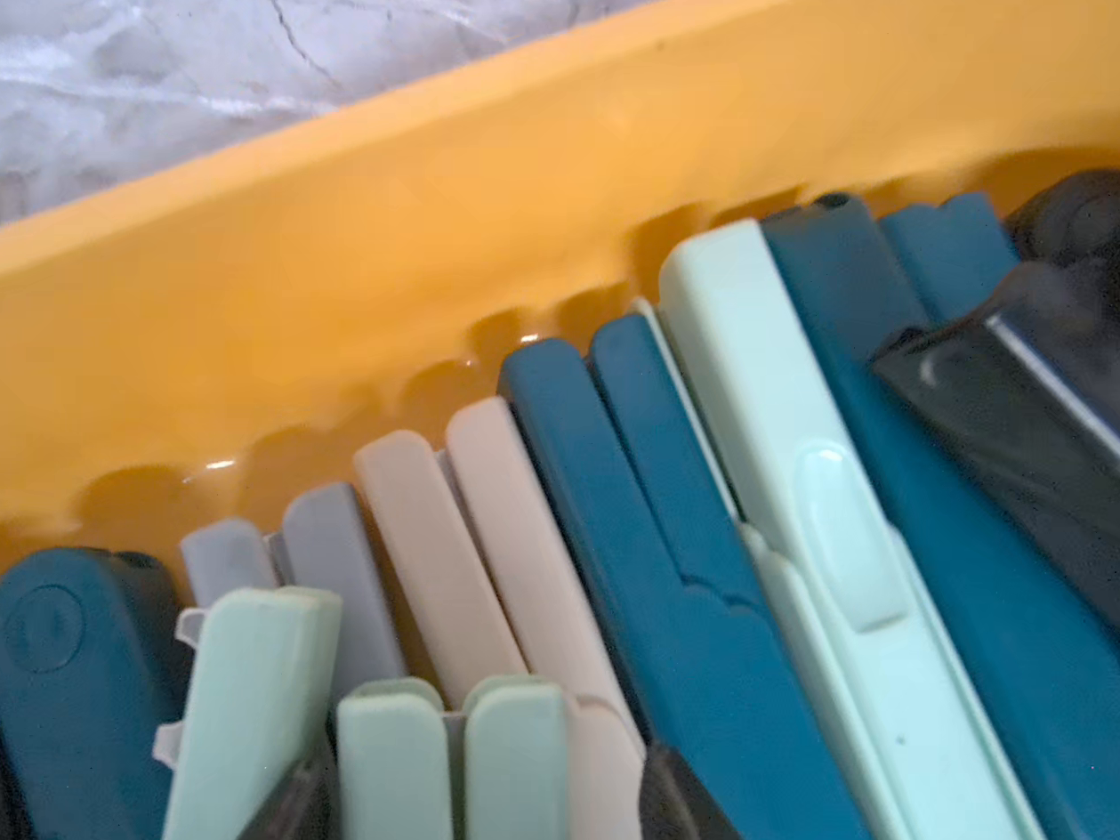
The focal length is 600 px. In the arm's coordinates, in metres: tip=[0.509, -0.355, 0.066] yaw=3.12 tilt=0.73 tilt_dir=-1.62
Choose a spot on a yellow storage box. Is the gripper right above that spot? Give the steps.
Yellow storage box: at (140, 364)
Spot straight below the gripper: (471, 786)
Offset right in the image ~ -0.059 m
Offset up in the image ~ 0.066 m
Image right, in the arm's axes = (cos(yaw), sin(yaw)) = (cos(3.12), sin(3.12)) = (-1.000, 0.022)
Image up, in the arm's axes = (-sin(yaw), cos(yaw)) = (-0.022, -1.000)
Move = offset right * image right + offset up * image up = -0.059 * (-1.000, 0.022) + 0.066 * (-0.022, -1.000) = (0.058, -0.067) m
New position = tip + move = (0.509, -0.355) + (0.058, -0.067) = (0.567, -0.422) m
Distance to move = sqrt(0.058**2 + (-0.067)**2) = 0.089 m
Lined up (within 0.02 m)? 0.089 >= 0.02, so no
